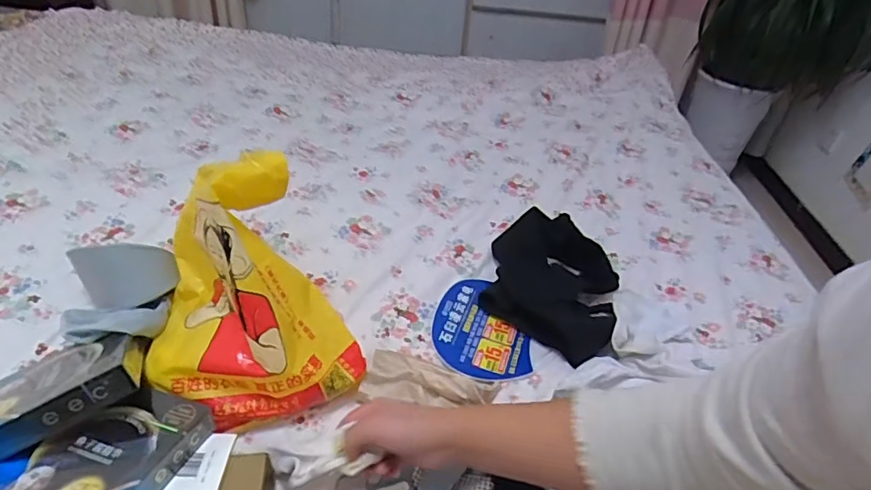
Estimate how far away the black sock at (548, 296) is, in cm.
73.5
